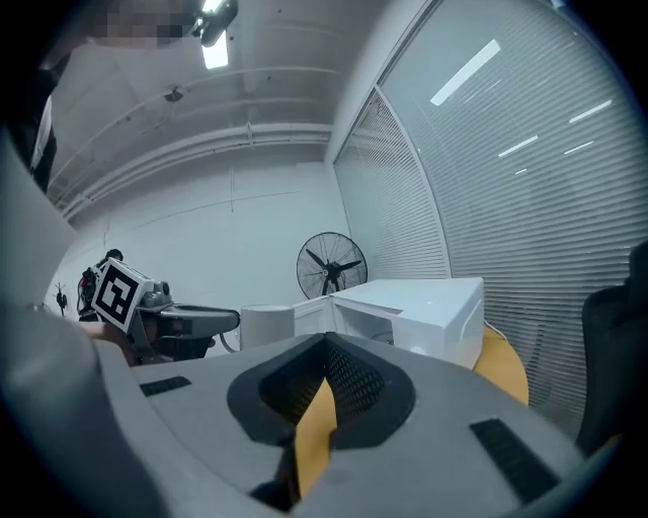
Let me check the distance from the cup at (267, 325) to the microwave at (419, 312).
(A) 17.5 in
(B) 29.3 in
(C) 10.4 in
C

For this image, determine the depth of the microwave at (419, 312).
(A) 5.6 in
(B) 3.1 in
(C) 1.7 in
(D) 10.1 in
D

So how far away from us is the cup at (267, 325) in this picture?
(A) 14.0 in
(B) 7.2 in
B

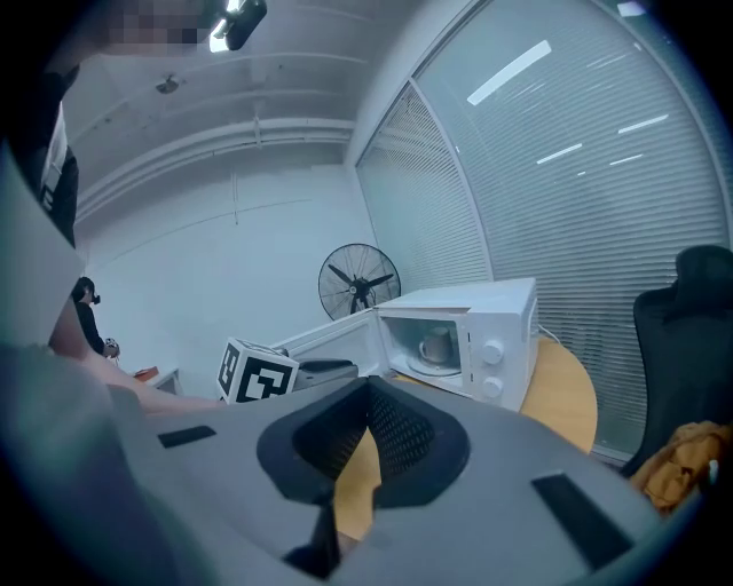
Let me check the distance from the cup at (438, 345) to the spot at pixel (463, 258).
(A) 53.7 in
(B) 224.6 in
(C) 26.2 in
(D) 109.8 in
C

For this image, determine the depth of the cup at (438, 345).
(A) 82.7 in
(B) 19.0 in
(C) 39.6 in
(D) 9.1 in
B

So how far away from us is the spot at pixel (463, 258) in this picture?
(A) 36.4 in
(B) 77.1 in
A

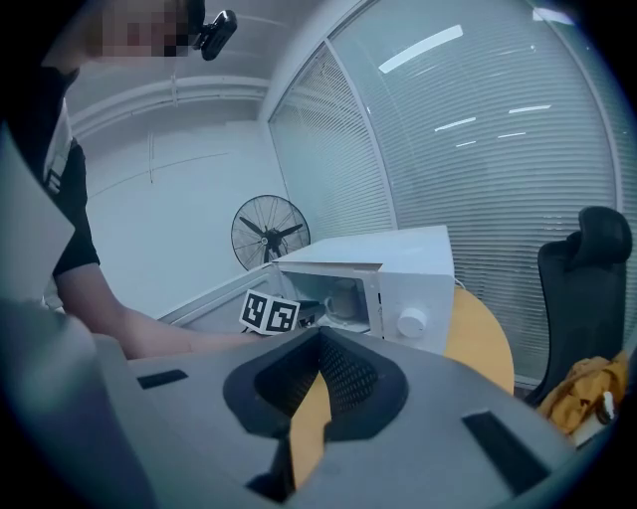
Let me check the distance from the microwave at (398, 278) to the spot at pixel (259, 249).
(A) 53.0 in
(B) 125.4 in
(C) 81.5 in
A

For this image, determine the depth of the microwave at (398, 278).
(A) 20.3 in
(B) 7.1 in
(C) 10.0 in
(D) 14.3 in
B

So how far away from us is the spot at pixel (264, 265) in this picture?
(A) 31.6 in
(B) 9.1 in
(C) 58.8 in
(D) 16.9 in
D

